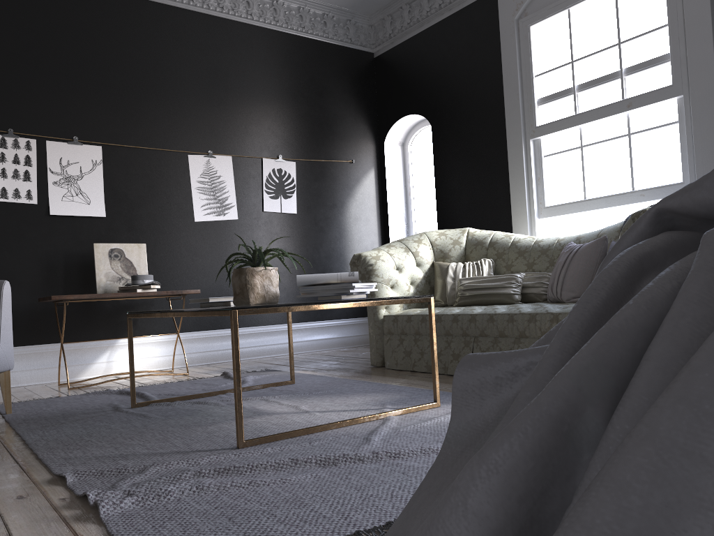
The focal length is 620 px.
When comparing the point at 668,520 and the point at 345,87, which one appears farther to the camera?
the point at 345,87

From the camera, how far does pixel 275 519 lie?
1627mm

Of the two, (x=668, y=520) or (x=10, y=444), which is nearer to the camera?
(x=668, y=520)

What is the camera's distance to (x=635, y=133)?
15.9ft

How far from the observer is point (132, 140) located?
18.9ft

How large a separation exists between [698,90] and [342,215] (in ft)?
12.5

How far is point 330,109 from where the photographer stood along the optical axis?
7.11m

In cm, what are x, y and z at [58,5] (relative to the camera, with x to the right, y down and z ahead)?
(-263, -241, 544)

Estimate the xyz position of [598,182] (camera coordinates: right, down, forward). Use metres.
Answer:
(2.01, -0.81, 5.14)

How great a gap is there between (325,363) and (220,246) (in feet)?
5.51

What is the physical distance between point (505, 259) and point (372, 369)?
56.3 inches

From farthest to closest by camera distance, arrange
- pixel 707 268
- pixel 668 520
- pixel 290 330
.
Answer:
pixel 290 330
pixel 707 268
pixel 668 520

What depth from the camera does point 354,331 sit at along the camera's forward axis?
7.11 metres

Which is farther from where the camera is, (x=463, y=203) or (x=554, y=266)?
(x=463, y=203)

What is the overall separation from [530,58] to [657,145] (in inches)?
57.6

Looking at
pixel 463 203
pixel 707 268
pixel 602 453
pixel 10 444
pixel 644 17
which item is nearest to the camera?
pixel 602 453

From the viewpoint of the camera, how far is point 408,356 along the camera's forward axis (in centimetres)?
464

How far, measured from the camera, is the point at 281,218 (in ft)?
21.8

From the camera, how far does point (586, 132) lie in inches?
205

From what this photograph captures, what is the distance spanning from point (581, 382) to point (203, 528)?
1352 mm

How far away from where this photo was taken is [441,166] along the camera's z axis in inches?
262

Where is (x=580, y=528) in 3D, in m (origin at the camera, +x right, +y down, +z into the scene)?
(0.15, 0.17, 0.41)

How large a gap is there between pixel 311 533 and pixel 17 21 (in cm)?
542
